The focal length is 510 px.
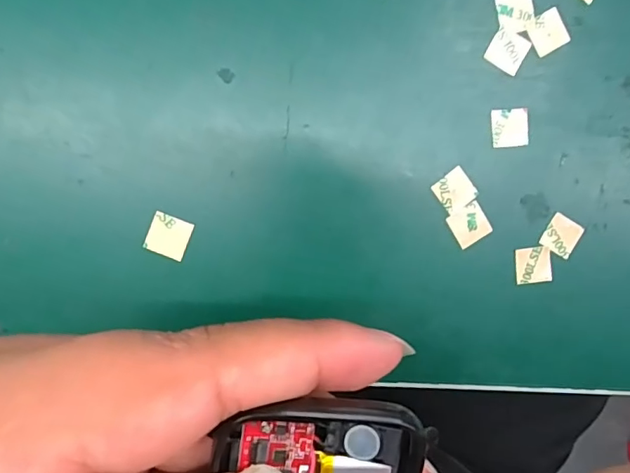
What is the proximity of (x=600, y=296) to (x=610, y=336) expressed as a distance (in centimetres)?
1.8

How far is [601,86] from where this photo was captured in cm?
20.7

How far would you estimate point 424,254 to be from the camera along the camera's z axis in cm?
21.1

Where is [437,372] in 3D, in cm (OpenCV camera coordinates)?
(5.3, 5.8, 21.5)

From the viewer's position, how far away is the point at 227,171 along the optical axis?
0.204 m

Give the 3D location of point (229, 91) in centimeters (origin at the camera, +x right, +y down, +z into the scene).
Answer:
(-3.3, -5.6, 20.1)

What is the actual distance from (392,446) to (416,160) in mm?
130

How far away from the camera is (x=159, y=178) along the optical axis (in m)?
0.202

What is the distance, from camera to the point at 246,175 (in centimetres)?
20.4

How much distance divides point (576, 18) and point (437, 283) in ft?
0.405

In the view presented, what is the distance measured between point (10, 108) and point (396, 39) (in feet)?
0.486

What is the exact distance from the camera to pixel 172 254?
0.205 meters

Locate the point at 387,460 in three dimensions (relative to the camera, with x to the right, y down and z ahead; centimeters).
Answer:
(1.5, 4.5, 10.3)

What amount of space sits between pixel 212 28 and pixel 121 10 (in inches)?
1.33

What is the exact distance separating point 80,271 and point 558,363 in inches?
7.92

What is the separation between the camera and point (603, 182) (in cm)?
21.0

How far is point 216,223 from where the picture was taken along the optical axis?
20.5 cm

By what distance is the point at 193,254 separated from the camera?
20.6 cm
